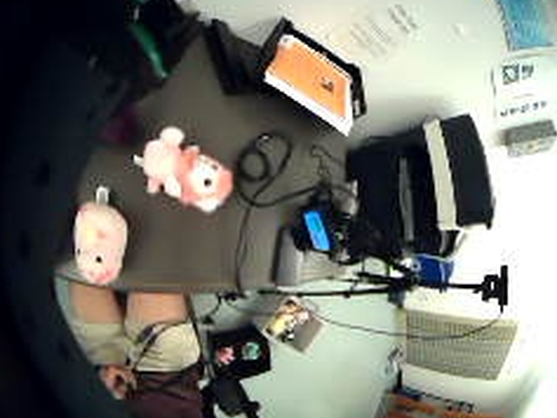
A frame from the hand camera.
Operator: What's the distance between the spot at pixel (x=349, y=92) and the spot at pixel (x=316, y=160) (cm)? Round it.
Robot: 29cm
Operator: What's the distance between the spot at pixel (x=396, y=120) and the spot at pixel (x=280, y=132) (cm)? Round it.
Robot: 73cm
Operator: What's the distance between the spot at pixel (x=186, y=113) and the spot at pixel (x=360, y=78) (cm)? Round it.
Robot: 60cm
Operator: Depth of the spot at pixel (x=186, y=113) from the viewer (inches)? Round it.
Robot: 15in
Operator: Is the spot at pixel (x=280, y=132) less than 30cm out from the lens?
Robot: no
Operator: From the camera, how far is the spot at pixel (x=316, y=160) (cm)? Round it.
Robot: 56cm
